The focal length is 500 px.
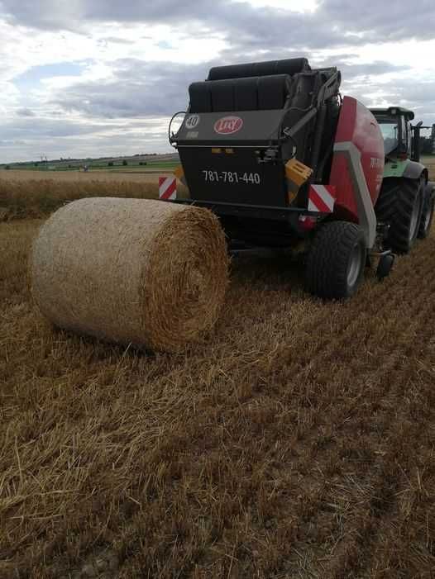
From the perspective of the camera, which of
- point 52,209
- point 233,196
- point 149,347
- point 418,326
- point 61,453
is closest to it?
point 61,453

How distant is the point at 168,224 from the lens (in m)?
3.68

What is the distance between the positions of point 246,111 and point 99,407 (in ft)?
10.7

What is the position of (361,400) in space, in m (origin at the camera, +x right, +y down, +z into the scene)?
(0.91, 0.70, 3.18)

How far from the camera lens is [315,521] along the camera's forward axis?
2164 mm

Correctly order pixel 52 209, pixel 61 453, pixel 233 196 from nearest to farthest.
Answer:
pixel 61 453, pixel 233 196, pixel 52 209

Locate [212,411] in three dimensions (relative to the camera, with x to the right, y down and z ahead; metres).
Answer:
(-0.03, 0.73, 3.00)

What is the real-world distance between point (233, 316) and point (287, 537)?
2764 mm

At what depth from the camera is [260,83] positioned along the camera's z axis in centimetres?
480

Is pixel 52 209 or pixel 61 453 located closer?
pixel 61 453

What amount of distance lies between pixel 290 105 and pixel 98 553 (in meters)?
4.11

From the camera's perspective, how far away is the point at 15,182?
41.7 feet

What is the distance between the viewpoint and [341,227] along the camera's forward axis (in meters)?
5.13

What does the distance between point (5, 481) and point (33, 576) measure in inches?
24.1

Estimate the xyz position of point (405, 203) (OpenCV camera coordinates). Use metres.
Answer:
(2.60, -1.19, 6.96)

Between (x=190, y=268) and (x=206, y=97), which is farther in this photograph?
(x=206, y=97)

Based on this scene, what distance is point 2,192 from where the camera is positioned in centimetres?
1191

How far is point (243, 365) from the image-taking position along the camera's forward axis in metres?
3.67

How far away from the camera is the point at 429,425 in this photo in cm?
288

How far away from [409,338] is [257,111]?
2516 mm

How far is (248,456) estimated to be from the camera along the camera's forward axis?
2559 mm

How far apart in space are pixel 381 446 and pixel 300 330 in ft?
5.55

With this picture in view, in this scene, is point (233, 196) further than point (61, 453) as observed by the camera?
Yes
